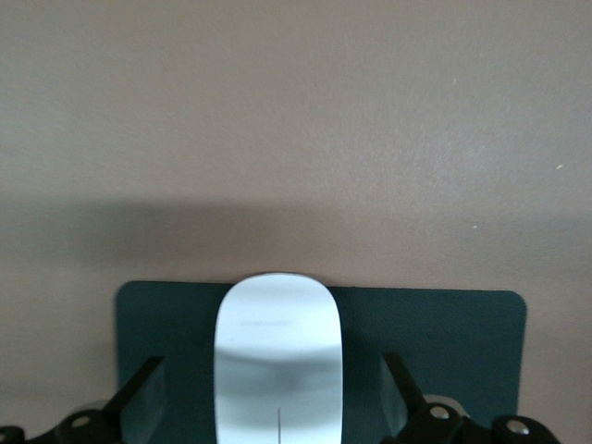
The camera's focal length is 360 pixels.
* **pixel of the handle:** handle not found
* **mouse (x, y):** <277, 356>
